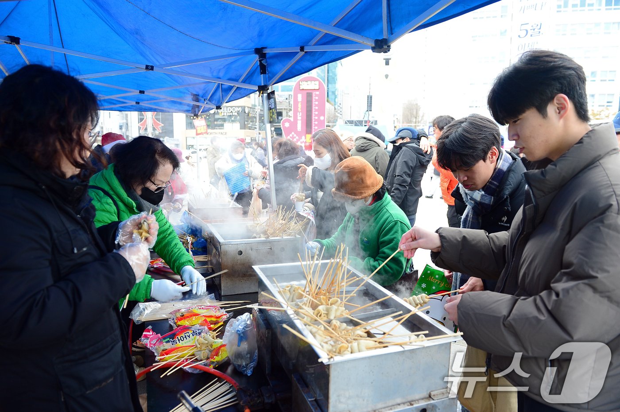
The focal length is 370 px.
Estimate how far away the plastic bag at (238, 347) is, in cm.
182.9
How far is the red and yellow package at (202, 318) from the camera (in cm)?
227.9
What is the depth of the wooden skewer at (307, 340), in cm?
123.6
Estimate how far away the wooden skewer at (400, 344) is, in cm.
126.1
